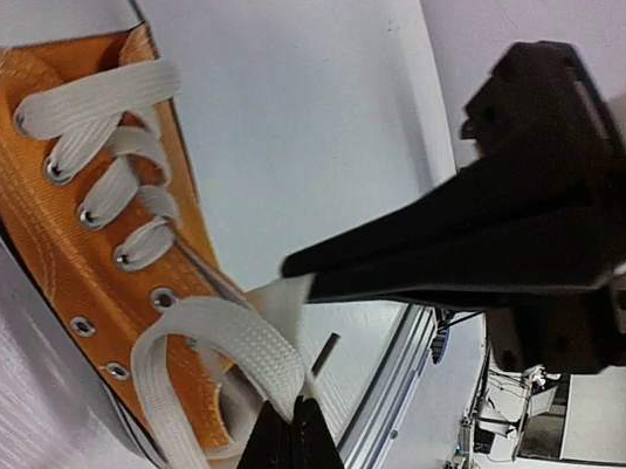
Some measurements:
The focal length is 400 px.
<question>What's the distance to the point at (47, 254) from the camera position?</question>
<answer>97 mm from the camera.</answer>
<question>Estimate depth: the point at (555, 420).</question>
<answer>Maybe 3731 mm.</answer>
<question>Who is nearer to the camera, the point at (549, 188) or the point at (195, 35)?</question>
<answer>I'd say the point at (549, 188).</answer>
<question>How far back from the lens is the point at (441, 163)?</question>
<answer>The point at (441, 163) sits about 568 mm away.</answer>
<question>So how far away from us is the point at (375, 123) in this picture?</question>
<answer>368 mm or so.</answer>
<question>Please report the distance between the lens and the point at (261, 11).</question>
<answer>Estimated at 224 mm.</answer>
